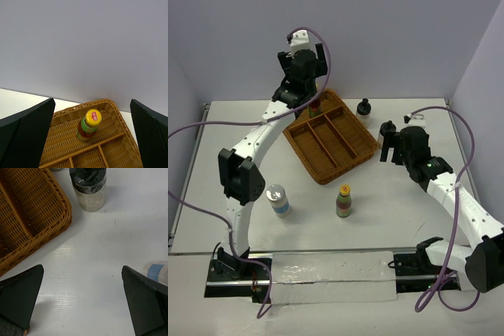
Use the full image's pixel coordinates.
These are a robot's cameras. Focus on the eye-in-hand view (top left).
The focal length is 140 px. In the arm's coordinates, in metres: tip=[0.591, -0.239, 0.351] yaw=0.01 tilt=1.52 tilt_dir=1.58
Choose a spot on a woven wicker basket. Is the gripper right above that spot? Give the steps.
Woven wicker basket: pixel (120, 120)
Where the gripper would land: (77, 150)
Gap right in the image ≈ 0.125 m
Gap up in the image ≈ 0.093 m
Image right, in the arm's axes = (cos(yaw), sin(yaw)) = (cos(0.01), sin(0.01)) = (1.000, 0.010)
Image up, in the arm's axes = (-sin(yaw), cos(yaw)) = (-0.010, 1.000)
Move = gap right × image right + gap up × image up = 0.125 × (1.000, 0.010) + 0.093 × (-0.010, 1.000) = (0.124, 0.094) m
New position = tip + move = (0.591, -0.239) + (0.124, 0.094) = (0.715, -0.145) m
Length of the move = √(0.124² + 0.094²) = 0.156 m
Lined up (within 0.02 m)? 0.156 ≥ 0.02, so no
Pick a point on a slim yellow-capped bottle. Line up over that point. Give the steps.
Slim yellow-capped bottle: pixel (87, 125)
Where the gripper would land: (77, 150)
Gap right in the image ≈ 0.012 m
Gap up in the image ≈ 0.030 m
Image right, in the arm's axes = (cos(yaw), sin(yaw)) = (cos(0.01), sin(0.01)) = (1.000, 0.010)
Image up, in the arm's axes = (-sin(yaw), cos(yaw)) = (-0.010, 1.000)
Move = gap right × image right + gap up × image up = 0.012 × (1.000, 0.010) + 0.030 × (-0.010, 1.000) = (0.012, 0.030) m
New position = tip + move = (0.591, -0.239) + (0.012, 0.030) = (0.603, -0.209) m
Length of the move = √(0.012² + 0.030²) = 0.032 m
Lined up before the move (within 0.02 m)? 0.032 ≥ 0.02, so no
